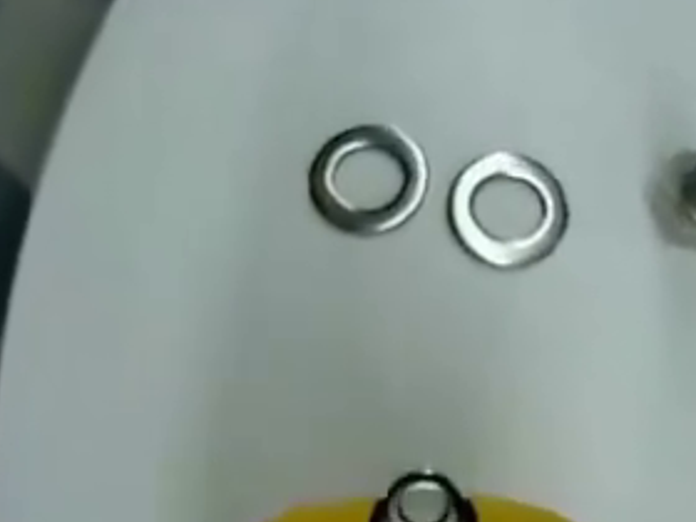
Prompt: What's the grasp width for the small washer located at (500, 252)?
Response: 3.4 cm

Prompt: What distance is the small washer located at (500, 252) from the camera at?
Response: 14.5 cm

